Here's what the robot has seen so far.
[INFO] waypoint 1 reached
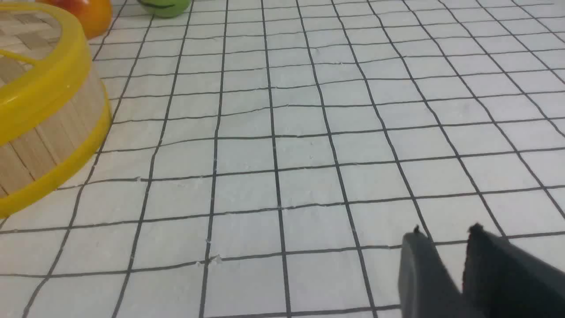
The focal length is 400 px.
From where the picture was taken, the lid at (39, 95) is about 280 millimeters away.
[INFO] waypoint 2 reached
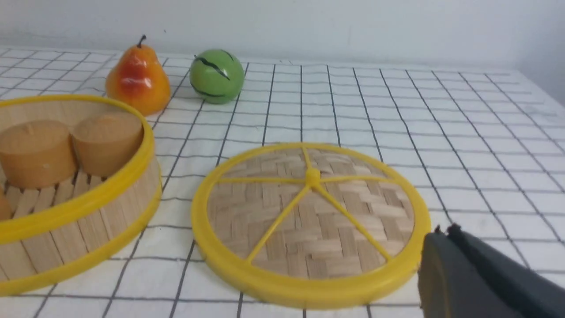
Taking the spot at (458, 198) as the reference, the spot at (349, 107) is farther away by 177 millimeters.
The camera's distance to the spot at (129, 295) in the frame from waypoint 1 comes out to 249 millimeters.
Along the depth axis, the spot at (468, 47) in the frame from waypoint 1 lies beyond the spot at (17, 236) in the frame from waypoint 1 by 184 millimeters.
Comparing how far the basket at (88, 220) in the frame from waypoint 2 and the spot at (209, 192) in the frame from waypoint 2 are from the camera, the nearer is the basket at (88, 220) in the frame from waypoint 2.
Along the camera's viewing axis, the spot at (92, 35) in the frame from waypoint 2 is 760 millimeters out.
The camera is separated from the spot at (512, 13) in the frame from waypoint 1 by 529 millimeters.
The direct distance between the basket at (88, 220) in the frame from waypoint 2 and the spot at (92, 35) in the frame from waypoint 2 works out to 568 millimeters.
